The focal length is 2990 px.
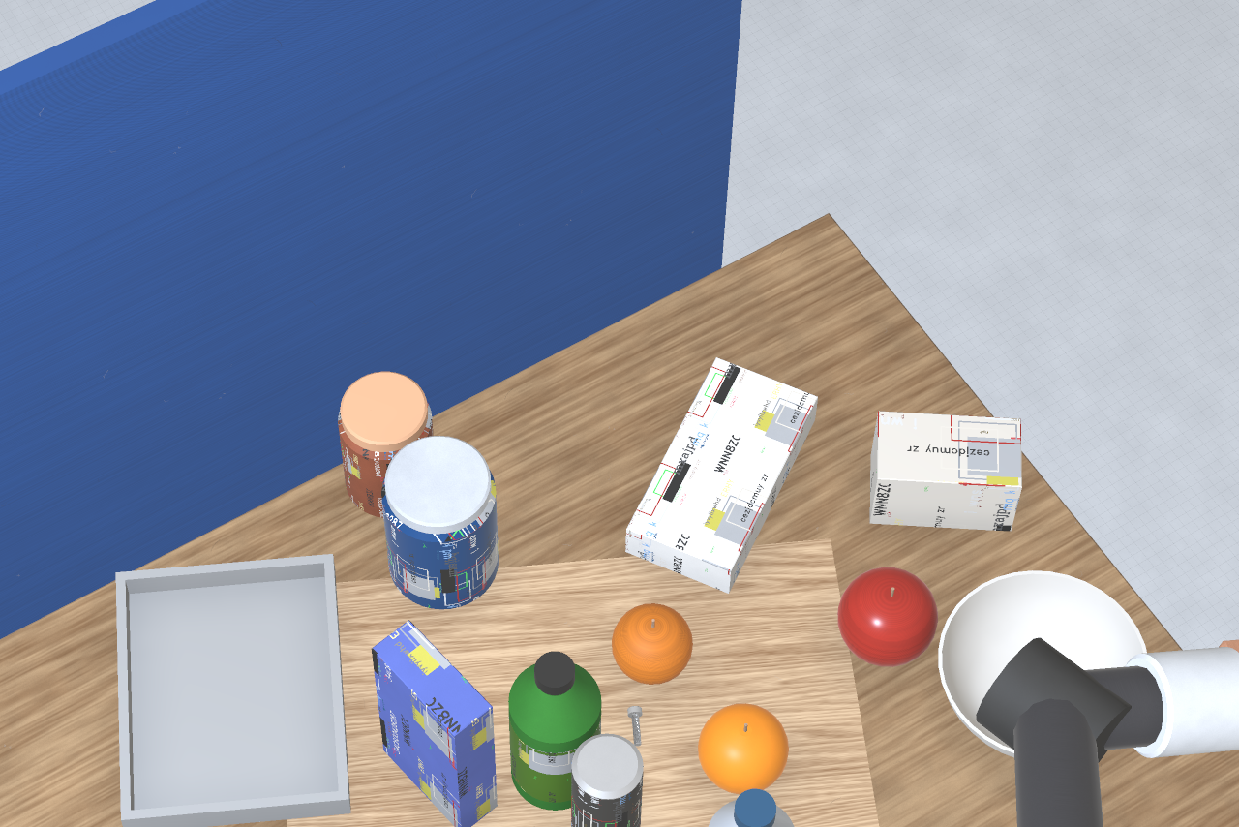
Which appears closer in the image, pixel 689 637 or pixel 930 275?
pixel 689 637

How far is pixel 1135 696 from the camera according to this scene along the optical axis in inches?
80.58

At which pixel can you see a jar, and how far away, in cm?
[378,431], 236.9 cm

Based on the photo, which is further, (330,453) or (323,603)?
(330,453)

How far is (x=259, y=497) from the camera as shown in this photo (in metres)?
2.801

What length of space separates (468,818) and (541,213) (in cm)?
63.3

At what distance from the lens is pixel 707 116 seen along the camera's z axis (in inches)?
107.48

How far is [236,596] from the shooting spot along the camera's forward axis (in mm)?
2420

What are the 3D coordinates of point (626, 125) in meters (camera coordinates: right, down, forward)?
(0.006, -0.257, 2.665)

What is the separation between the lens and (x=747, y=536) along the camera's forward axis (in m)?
2.415

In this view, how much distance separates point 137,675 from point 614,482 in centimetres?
42.1

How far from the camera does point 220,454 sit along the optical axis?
8.871 feet

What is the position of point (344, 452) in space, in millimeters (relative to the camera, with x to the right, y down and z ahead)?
(-222, 32, 2408)

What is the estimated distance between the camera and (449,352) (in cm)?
279.3

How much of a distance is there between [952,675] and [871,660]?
0.065m

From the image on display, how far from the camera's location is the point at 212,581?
241.7 cm

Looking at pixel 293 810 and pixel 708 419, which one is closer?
pixel 293 810

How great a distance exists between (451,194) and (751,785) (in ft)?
2.004

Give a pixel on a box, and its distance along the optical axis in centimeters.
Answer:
(946, 471), 241.1 centimeters
